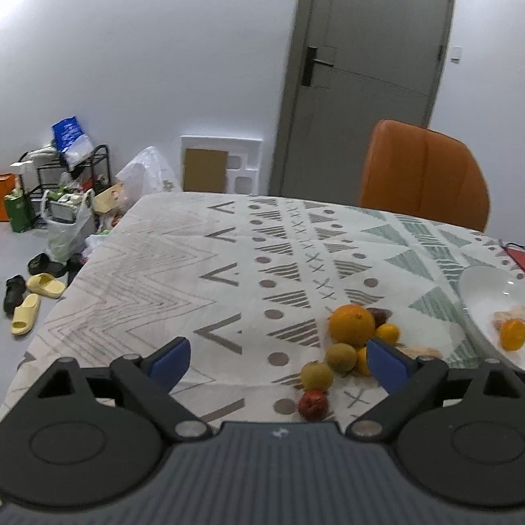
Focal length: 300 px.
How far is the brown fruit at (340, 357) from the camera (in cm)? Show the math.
Actual size ~ 2.7 cm
Edge pixels: (325, 355), (356, 360)
Apparent size = sqrt((356 - 325)**2 + (360 - 355)**2) = 31 px
Depth = focal length * actual size / apparent size = 300 * 2.7 / 31 = 26.1 cm
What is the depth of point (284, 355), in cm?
25.8
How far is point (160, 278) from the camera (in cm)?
31.2
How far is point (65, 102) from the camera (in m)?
1.260
